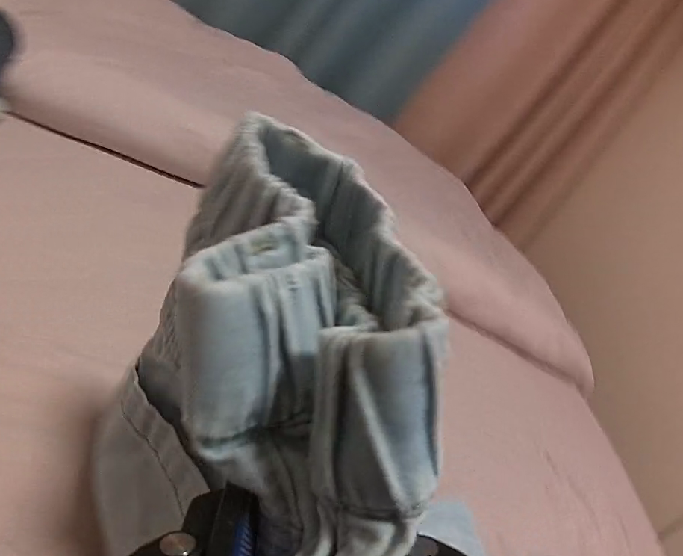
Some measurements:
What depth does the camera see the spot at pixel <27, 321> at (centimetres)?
Approximately 23.7 cm
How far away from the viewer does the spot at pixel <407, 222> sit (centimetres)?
Approximately 67.0 cm
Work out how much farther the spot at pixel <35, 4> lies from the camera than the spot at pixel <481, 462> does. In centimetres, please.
Approximately 11.9 cm
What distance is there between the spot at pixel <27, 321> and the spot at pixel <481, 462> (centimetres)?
Approximately 43.2 cm
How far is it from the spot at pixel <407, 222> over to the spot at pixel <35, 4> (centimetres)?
Approximately 73.6 cm
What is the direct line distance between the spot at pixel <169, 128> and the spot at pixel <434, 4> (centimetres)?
Approximately 102.9 cm
